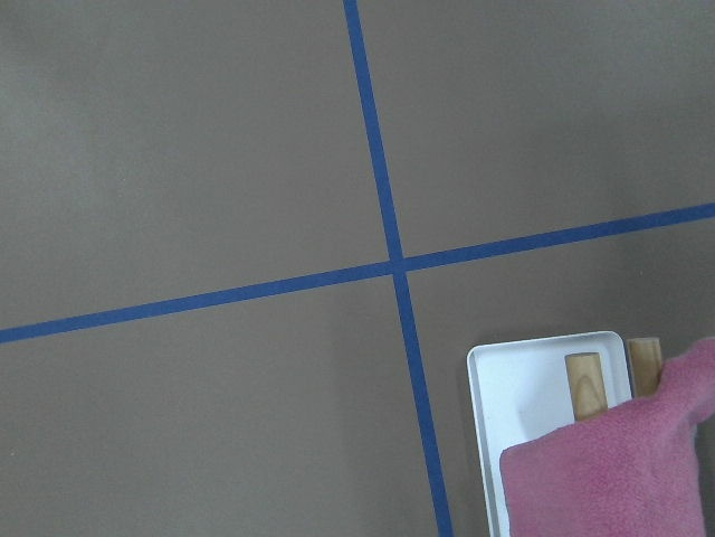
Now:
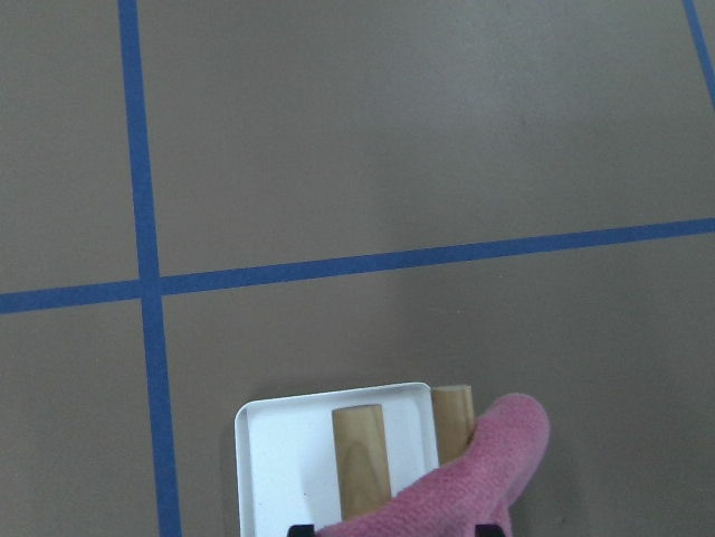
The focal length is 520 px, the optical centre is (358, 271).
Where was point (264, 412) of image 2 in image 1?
[486, 353]
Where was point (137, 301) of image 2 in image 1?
[390, 276]
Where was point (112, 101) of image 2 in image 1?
[357, 130]
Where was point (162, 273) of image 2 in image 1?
[405, 255]
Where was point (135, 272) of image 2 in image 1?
[386, 255]
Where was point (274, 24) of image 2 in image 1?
[471, 45]
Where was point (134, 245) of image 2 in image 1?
[384, 236]
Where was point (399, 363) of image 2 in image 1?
[590, 315]
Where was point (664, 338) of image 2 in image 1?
out of view
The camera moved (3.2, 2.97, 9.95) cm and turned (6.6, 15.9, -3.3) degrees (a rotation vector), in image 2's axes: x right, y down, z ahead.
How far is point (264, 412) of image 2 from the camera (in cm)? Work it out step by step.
Match in image 1: (486, 353)
Lens distortion: small
Corrected for the turn = (486, 353) rotated by (-6.6, -15.9, 3.3) degrees = (334, 416)
Shift in x = 334 - 264 = 70 px
Pixels from centre = 334 - 358 = -24 px
Depth = (focal length * move right - pixels from centre * move ahead) / shift = (520 * 3.2 - (-24) * 9.95) / 70 = (1664 - (-238.8)) / 70 = 1902.8 / 70 = 27.2 cm
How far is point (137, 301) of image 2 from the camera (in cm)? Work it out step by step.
Match in image 1: (390, 276)
Lens distortion: small
Corrected for the turn = (390, 276) rotated by (-6.6, -15.9, 3.3) degrees = (241, 335)
Shift in x = 241 - 137 = 104 px
Pixels from centre = 241 - 358 = -117 px
Depth = (focal length * move right - pixels from centre * move ahead) / shift = (520 * 3.2 - (-117) * 9.95) / 104 = (1664 - (-1164.15)) / 104 = 2828.15 / 104 = 27.2 cm
